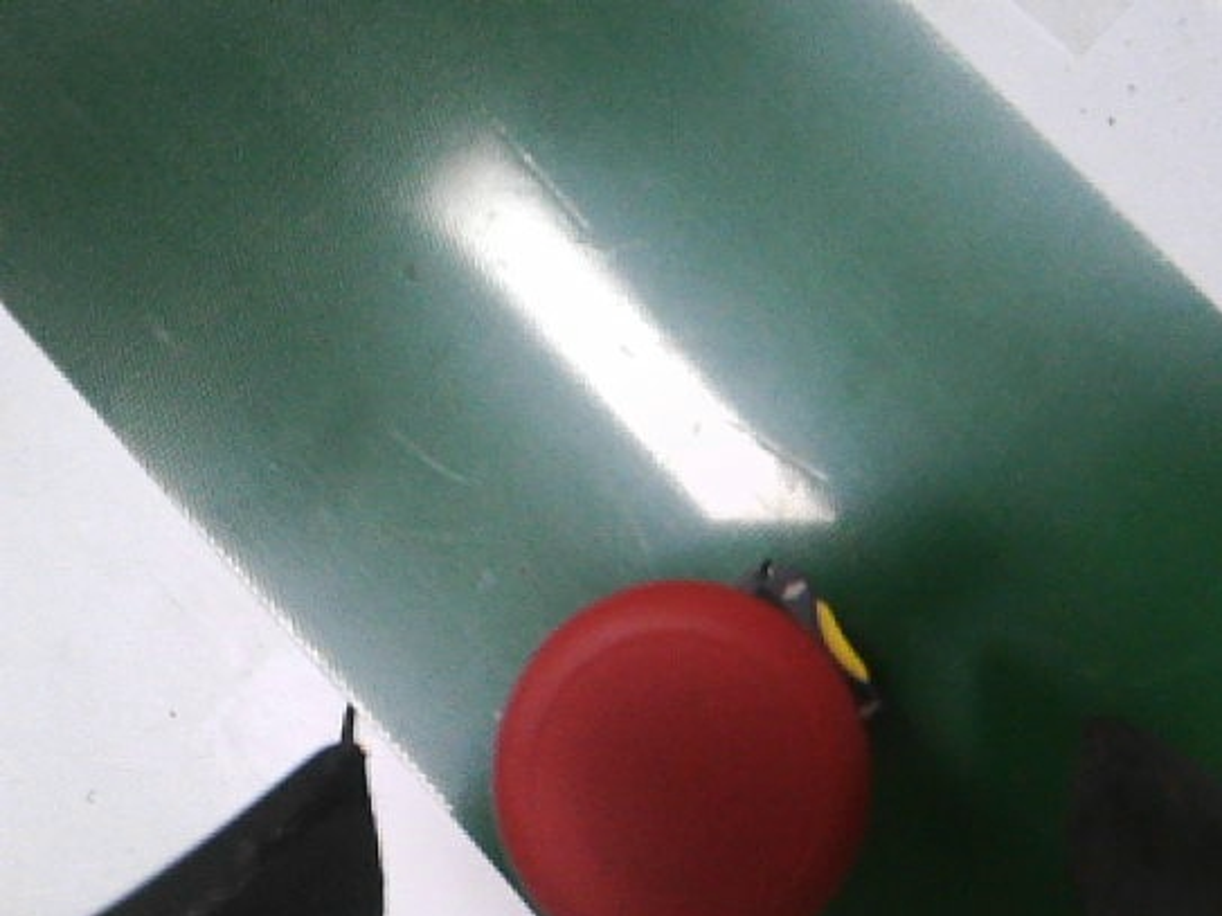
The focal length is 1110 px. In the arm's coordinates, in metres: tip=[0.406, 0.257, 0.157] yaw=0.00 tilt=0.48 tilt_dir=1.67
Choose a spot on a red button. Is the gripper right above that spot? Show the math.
Red button: pixel (683, 755)
Spot straight below the gripper: (742, 818)
Gap right in the image ≈ -0.006 m
Gap up in the image ≈ 0.006 m
Image right, in the arm's axes = (cos(yaw), sin(yaw)) = (cos(0.00), sin(0.00)) = (1.000, 0.000)
Image up, in the arm's axes = (-sin(yaw), cos(yaw)) = (0.000, 1.000)
Move = gap right × image right + gap up × image up = -0.006 × (1.000, 0.000) + 0.006 × (0.000, 1.000) = (-0.006, 0.006) m
New position = tip + move = (0.406, 0.257) + (-0.006, 0.006) = (0.400, 0.263) m
Distance to move = √((-0.006)² + 0.006²) = 0.008 m
Lined up (within 0.02 m)? 0.008 < 0.02, so yes
